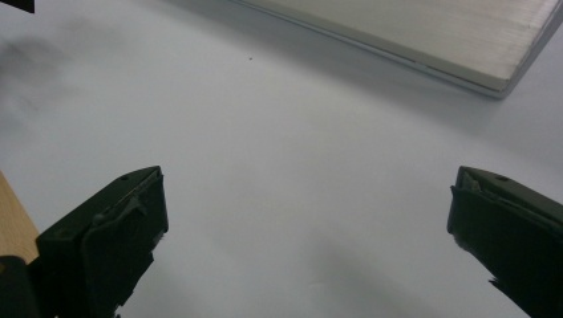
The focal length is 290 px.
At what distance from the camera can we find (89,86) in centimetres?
25.8

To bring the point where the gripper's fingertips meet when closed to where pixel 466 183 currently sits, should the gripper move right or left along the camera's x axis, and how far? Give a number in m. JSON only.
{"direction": "right", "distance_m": 0.044}

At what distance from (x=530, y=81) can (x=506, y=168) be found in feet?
0.28

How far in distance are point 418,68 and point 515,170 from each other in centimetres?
9.7

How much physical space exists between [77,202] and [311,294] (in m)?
0.16

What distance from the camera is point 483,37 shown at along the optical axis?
21.4 cm

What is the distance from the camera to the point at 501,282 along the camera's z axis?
0.236 ft

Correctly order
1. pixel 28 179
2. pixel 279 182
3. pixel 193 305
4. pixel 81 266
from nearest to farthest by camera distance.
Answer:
pixel 81 266
pixel 193 305
pixel 279 182
pixel 28 179

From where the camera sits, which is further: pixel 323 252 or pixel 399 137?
pixel 399 137

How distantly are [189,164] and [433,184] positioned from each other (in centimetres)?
15.4

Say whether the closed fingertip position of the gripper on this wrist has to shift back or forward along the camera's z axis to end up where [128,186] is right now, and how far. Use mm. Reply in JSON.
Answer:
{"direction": "back", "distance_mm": 36}

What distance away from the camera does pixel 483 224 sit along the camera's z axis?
0.248 feet

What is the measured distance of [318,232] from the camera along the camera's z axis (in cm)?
16.0

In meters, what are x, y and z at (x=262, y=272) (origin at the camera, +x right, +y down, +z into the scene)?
(-0.010, 0.060, 0.151)

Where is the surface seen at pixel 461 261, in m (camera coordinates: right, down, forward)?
(0.090, 0.052, 0.143)

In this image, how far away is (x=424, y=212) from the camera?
16.0cm

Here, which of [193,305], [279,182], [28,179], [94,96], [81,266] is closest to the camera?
[81,266]

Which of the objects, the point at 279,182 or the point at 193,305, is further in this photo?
the point at 279,182

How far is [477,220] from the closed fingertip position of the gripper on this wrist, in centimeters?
5.7

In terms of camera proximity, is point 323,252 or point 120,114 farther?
point 120,114

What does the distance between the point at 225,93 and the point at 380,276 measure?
0.17m

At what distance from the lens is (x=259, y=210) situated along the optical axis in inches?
6.76

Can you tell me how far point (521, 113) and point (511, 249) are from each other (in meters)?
0.17

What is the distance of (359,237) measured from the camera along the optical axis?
15.6 centimetres

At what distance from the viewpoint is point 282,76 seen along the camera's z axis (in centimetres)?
23.7

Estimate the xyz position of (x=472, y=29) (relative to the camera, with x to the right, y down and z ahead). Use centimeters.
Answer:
(14.7, -9.9, 22.0)

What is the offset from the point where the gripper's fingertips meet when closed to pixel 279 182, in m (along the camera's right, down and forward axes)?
(-0.010, 0.008, 0.068)
